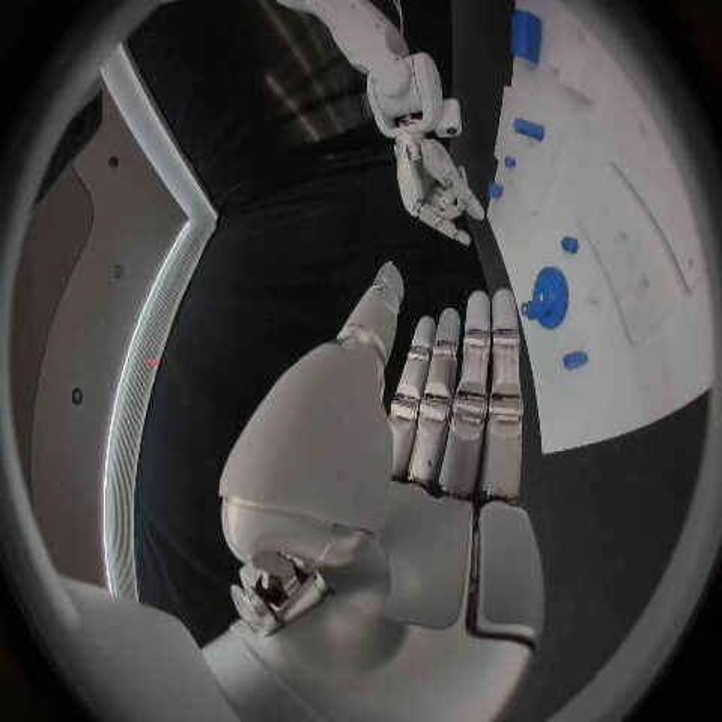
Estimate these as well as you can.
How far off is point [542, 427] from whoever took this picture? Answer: approximately 21.1 cm
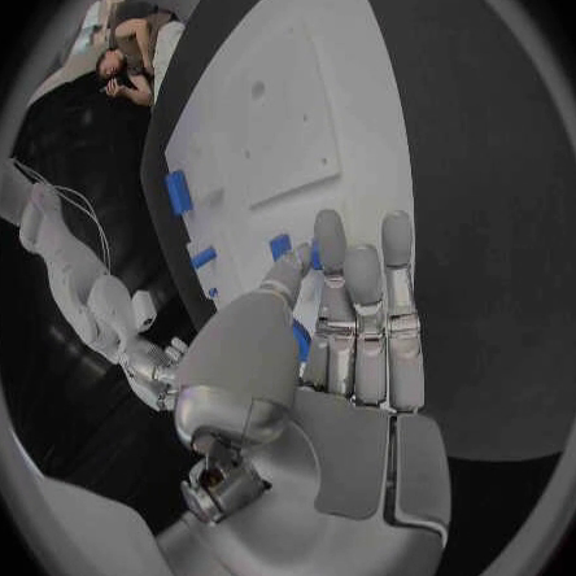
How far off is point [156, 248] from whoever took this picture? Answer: approximately 83.9 cm
